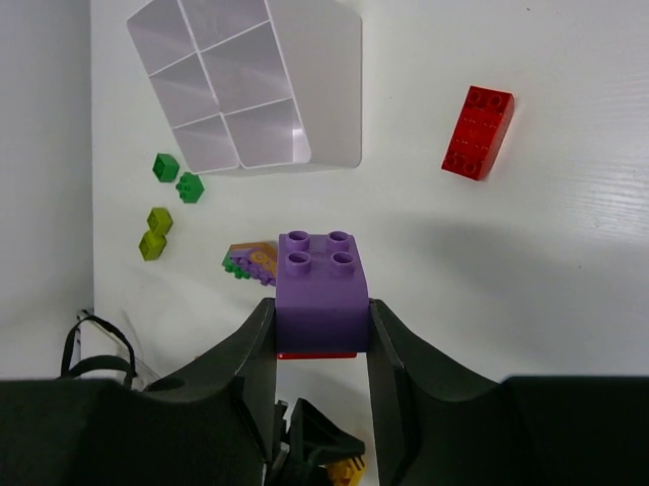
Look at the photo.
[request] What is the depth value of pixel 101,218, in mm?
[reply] 798
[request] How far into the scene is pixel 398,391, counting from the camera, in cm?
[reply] 8.0
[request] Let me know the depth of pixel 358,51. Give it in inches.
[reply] 14.3
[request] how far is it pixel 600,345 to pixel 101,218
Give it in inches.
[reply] 33.3
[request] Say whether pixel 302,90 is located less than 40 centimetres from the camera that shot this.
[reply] yes
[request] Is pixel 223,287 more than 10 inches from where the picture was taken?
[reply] yes
